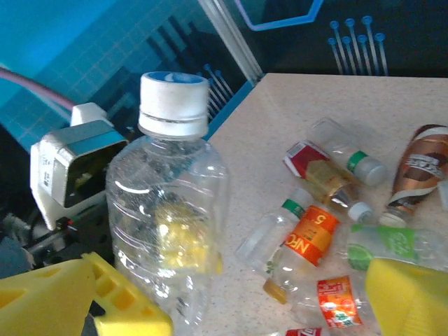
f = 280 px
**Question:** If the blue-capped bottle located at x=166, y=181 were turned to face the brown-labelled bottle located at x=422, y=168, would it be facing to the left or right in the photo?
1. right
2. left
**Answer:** 1. right

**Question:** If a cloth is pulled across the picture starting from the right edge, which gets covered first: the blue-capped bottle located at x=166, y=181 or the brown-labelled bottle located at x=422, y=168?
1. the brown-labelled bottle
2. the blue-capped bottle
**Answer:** 1. the brown-labelled bottle

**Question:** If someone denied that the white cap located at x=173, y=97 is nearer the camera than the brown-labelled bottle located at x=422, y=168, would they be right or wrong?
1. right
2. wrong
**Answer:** 2. wrong

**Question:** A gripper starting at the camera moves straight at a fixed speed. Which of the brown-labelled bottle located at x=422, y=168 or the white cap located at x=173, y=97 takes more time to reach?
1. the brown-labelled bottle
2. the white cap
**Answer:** 1. the brown-labelled bottle

